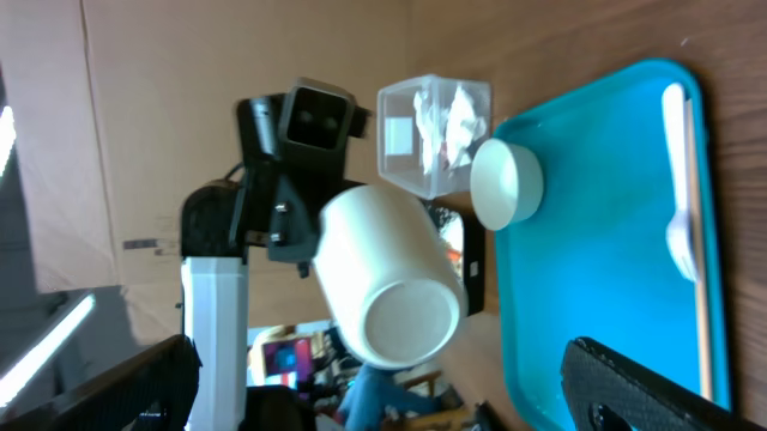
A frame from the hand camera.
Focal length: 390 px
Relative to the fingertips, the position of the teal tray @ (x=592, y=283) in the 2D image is higher.
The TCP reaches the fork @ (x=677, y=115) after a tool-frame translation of 23 centimetres right, 2 centimetres up and 24 centimetres forward.
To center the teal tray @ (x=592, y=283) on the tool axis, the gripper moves 22 centimetres right and 17 centimetres down.
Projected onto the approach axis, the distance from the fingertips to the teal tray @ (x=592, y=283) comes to 28 centimetres.
